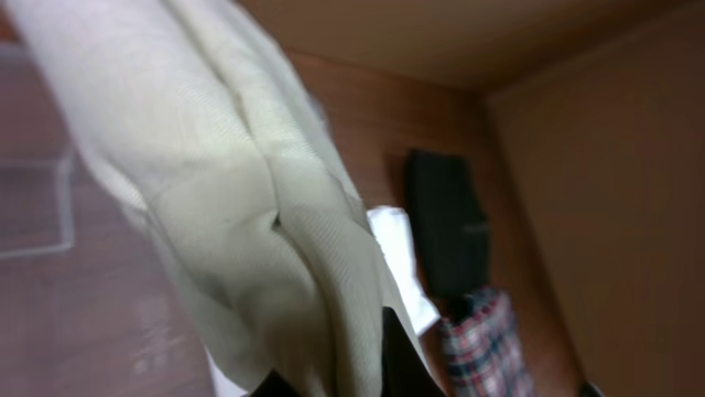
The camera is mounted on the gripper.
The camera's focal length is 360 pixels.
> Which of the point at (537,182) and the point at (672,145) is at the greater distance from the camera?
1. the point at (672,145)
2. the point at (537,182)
2
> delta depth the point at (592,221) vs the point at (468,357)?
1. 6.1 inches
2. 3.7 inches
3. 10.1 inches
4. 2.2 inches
3
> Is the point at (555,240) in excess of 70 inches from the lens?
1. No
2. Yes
1
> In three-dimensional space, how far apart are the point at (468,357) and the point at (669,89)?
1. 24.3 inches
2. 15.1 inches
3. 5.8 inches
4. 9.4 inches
1
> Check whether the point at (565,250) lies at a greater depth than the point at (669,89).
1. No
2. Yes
2
